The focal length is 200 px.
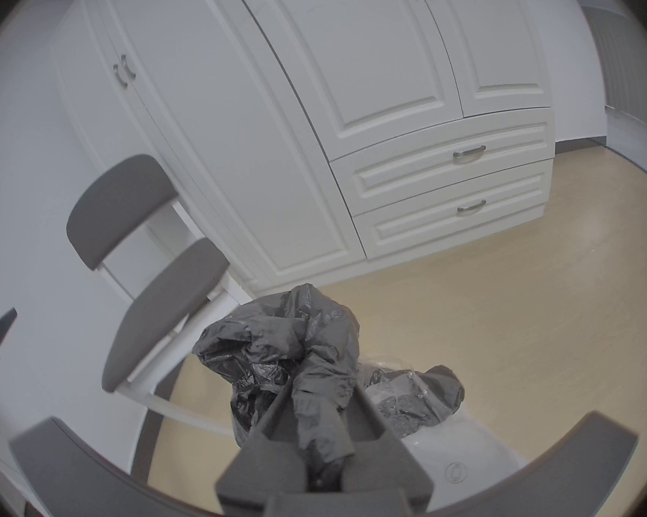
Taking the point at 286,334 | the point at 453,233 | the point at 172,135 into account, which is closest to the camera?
the point at 286,334

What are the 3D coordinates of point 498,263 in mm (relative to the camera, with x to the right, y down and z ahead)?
(599, 12, 539)

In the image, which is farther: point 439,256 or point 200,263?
point 439,256

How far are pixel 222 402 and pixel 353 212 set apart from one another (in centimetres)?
81.9

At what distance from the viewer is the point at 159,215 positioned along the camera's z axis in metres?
0.603

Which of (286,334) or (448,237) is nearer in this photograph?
(286,334)

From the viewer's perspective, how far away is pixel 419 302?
584mm

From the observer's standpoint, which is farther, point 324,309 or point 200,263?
point 200,263

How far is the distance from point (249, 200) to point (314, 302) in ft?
1.884

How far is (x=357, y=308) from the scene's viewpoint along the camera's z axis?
2.218ft

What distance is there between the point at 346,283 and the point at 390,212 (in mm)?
335

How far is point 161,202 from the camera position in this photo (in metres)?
0.488

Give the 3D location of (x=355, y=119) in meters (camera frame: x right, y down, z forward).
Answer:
(0.081, -0.350, 0.430)

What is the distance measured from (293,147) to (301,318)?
514 millimetres

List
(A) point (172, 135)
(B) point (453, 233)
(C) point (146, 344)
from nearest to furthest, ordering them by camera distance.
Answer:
(C) point (146, 344) → (A) point (172, 135) → (B) point (453, 233)

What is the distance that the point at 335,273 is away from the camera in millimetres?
784

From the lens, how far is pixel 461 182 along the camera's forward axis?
1.660ft

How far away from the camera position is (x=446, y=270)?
24.60 inches

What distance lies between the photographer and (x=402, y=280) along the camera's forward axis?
2.225 ft

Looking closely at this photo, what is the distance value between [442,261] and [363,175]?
1.398 feet

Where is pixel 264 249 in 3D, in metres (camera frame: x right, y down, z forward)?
(-0.217, -0.035, 0.702)

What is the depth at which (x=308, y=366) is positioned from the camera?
0.221 feet

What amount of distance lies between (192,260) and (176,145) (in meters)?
0.370
